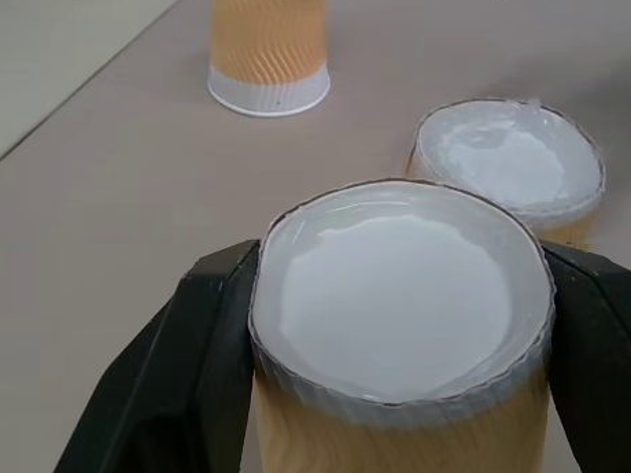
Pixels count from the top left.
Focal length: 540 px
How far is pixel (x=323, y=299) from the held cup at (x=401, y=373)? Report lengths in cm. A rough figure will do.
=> around 2 cm
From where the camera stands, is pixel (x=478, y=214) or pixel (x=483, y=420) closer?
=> pixel (x=483, y=420)
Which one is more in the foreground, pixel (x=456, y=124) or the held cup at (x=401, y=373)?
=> the held cup at (x=401, y=373)
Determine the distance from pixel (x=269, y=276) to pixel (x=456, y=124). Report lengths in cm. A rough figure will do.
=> around 9 cm
